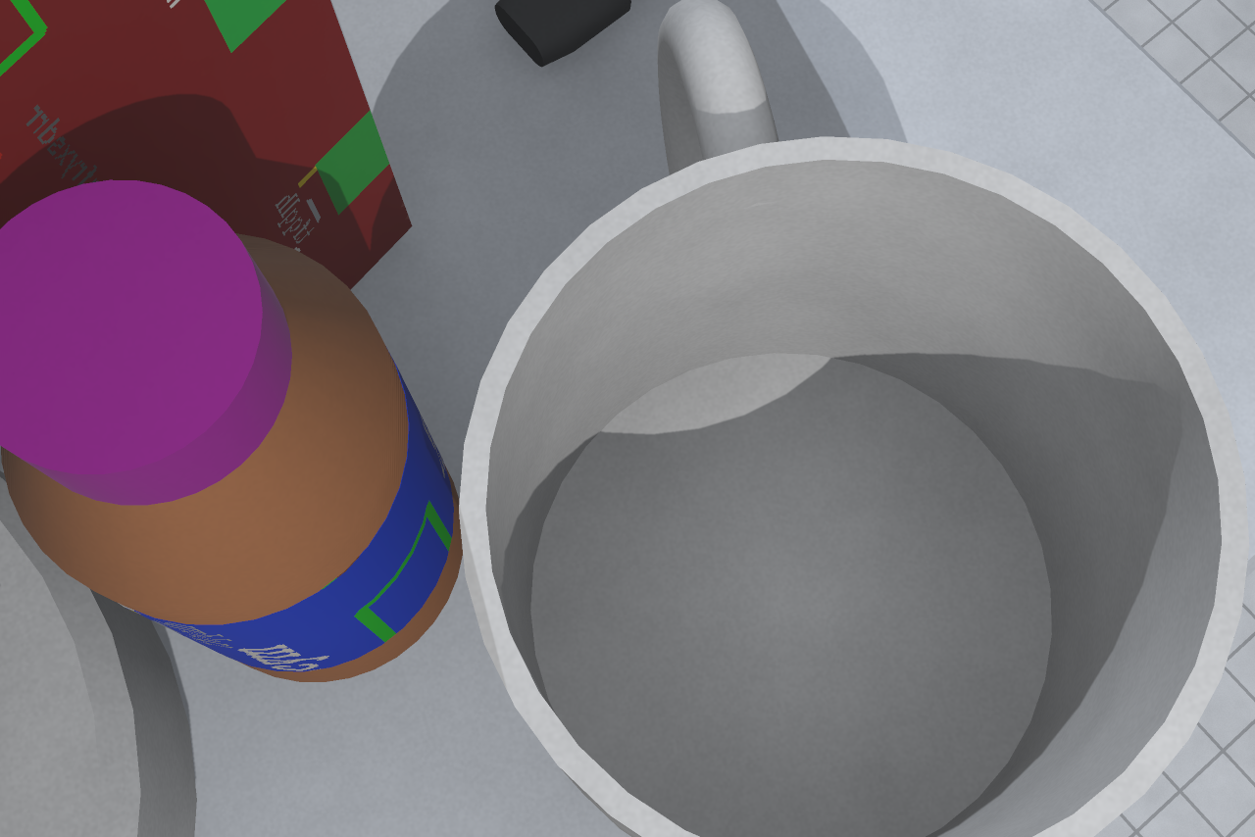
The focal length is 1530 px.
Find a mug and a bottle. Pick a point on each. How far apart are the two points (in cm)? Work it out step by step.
Mug: pixel (848, 492), depth ≈ 24.3 cm
Bottle: pixel (217, 435), depth ≈ 14.6 cm
Offset in the image plane ≈ 7.5 cm
Depth offset = 24.3 - 14.6 = 9.7 cm
Distance = √(offset in the image plane² + depth offset²) = √(7.5² + 9.7²) = 12.3 cm
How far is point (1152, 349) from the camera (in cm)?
17.8
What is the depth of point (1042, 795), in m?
0.19
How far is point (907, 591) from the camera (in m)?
0.24
